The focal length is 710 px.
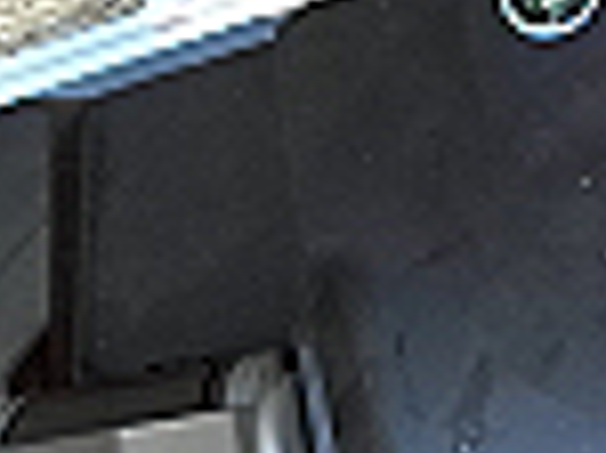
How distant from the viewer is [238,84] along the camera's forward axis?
0.541 metres

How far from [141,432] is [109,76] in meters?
0.584

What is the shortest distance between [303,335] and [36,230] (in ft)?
0.790

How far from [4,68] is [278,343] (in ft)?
1.738

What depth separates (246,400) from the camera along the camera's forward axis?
13.20 inches

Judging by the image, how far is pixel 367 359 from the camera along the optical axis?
0.405 metres

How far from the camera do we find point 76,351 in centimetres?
48.6

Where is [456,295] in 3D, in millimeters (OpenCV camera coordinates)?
(86, 39, 402)

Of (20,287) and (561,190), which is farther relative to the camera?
(20,287)

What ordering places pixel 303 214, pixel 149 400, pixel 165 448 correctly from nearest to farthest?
pixel 165 448 → pixel 149 400 → pixel 303 214

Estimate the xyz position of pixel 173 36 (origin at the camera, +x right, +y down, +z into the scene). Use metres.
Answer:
(-0.137, -0.201, 0.745)

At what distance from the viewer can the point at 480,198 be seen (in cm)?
41.5

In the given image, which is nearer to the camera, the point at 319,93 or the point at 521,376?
the point at 521,376

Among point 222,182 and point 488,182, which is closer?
point 488,182

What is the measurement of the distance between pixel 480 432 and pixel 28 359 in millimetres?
301

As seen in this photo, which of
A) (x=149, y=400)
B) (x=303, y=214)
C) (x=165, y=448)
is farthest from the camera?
(x=303, y=214)

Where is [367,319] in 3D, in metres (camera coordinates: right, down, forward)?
(0.037, 0.054, 0.412)

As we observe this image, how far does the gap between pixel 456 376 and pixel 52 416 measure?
22.0cm

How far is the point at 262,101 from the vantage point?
52.5 centimetres

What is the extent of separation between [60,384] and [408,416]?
0.775 feet

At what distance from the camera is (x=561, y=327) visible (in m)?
0.382

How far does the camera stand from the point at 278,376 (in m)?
0.359

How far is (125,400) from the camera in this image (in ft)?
1.189
